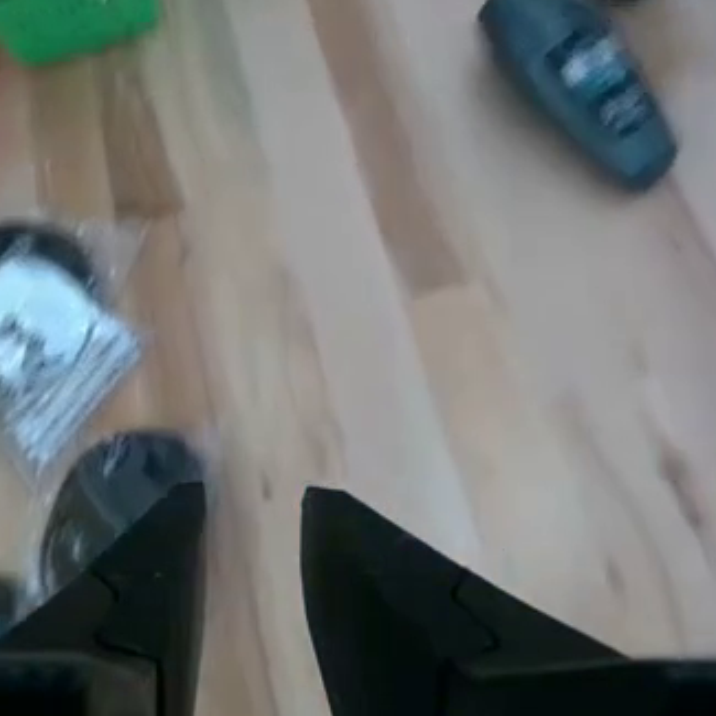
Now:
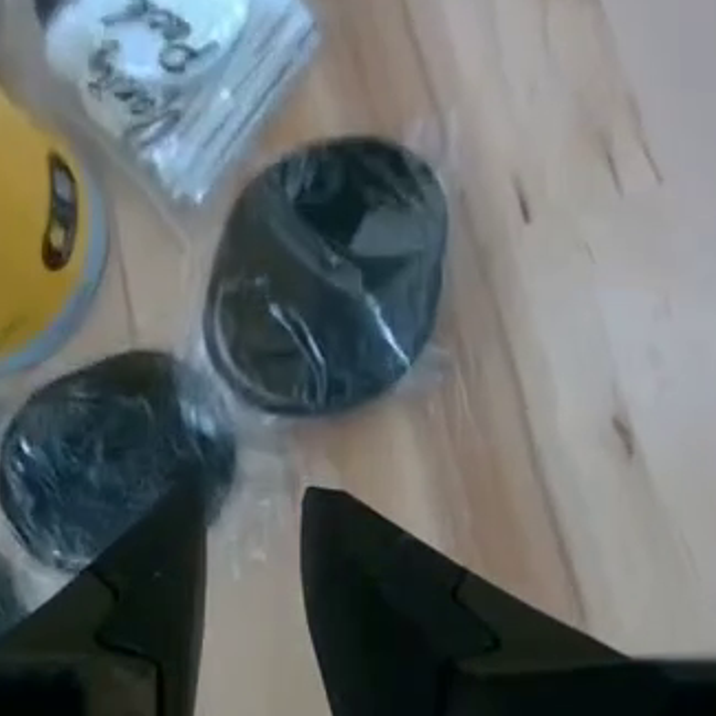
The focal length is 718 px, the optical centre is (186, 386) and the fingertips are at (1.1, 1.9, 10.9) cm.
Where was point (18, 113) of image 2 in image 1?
out of view
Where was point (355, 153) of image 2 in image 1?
[155, 443]
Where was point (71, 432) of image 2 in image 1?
out of view
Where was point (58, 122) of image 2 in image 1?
out of view
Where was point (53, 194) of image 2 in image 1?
out of view
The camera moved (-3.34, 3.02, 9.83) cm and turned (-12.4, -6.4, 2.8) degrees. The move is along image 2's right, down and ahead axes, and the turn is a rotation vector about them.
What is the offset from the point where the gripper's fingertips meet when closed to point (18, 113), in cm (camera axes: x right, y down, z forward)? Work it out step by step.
Match in image 1: out of view, so can't triangulate
Estimated depth ≈ 23.1 cm
Right of the camera = (x − centre x) × depth ÷ focal length = (18 − 186) × 23.1 ÷ 718 = -5.4 cm
Down from the camera = (y − centre y) × depth ÷ focal length = (113 − 386) × 23.1 ÷ 718 = -8.8 cm
From the fingertips = (right, down, depth) − fingertips = (-5.4, -8.8, 23.1) − (1.1, 1.9, 10.9) = (-6.5, -10.7, 12.2) cm
Between the fingers? no
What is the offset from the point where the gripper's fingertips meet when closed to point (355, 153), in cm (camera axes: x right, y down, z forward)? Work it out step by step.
Match in image 1: (155, 443)
Lens distortion: small
Corrected for the turn = (155, 443) rotated by (12.4, 6.4, -2.8) degrees = (235, 286)
Disparity in y = 286 − 153 = 133 px
Pixels from centre = 286 − 386 = -100 px
Depth = (focal length × move down − pixels from centre × move ahead) ÷ disparity = (718 × 3.02 − (-100) × 9.83) ÷ 133 = (2168.36 − (-983)) ÷ 133 = 3151.36 ÷ 133 = 23.7 cm
Right of the camera = (x − centre x) × depth ÷ focal length = (355 − 186) × 23.7 ÷ 718 = 5.6 cm
Down from the camera = (y − centre y) × depth ÷ focal length = (153 − 386) × 23.7 ÷ 718 = -7.7 cm
From the fingertips = (right, down, depth) − fingertips = (5.6, -7.7, 23.7) − (1.1, 1.9, 10.9) = (4.5, -9.6, 12.8) cm
Between the fingers? no
